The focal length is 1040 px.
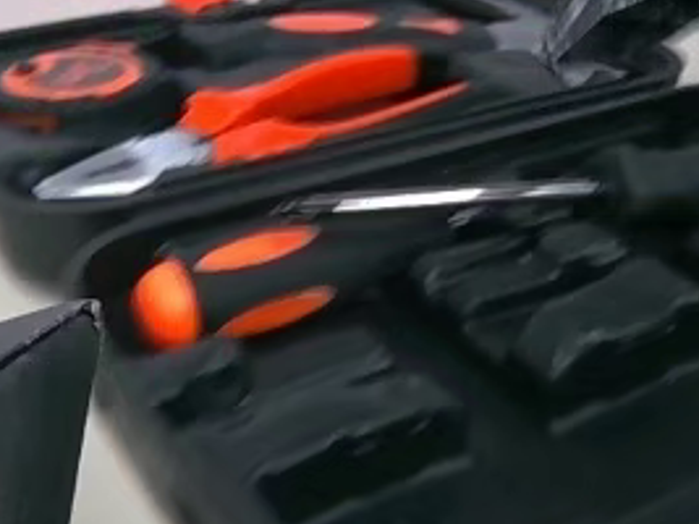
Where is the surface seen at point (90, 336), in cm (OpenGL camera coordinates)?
(-2.5, -0.7, -10.2)

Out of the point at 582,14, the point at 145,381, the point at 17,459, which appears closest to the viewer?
the point at 17,459

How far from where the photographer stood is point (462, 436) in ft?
0.684

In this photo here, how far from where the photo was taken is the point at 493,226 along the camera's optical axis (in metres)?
0.264

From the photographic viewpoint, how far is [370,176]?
0.892ft

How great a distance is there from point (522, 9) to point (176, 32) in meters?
0.134

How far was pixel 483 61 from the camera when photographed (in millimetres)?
352

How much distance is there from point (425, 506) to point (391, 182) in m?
0.104

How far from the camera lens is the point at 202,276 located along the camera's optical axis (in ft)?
0.766

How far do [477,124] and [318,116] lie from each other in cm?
5.2

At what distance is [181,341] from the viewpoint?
22.8cm

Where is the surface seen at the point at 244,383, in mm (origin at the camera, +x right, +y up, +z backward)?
(-21, -25, -213)

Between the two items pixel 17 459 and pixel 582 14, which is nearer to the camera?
pixel 17 459

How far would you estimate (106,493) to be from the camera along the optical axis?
209 mm

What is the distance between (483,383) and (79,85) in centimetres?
16.1

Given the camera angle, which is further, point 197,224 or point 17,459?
point 197,224

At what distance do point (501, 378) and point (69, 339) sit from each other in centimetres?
14.5

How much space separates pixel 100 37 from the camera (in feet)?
1.178

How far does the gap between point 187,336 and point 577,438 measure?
8.6cm

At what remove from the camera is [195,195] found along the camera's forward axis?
0.258 m

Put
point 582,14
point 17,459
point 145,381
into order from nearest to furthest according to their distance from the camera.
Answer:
point 17,459, point 145,381, point 582,14

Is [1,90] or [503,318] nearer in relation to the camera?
[503,318]

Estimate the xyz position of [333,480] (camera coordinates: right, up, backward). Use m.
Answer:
(-0.003, -0.041, -0.196)
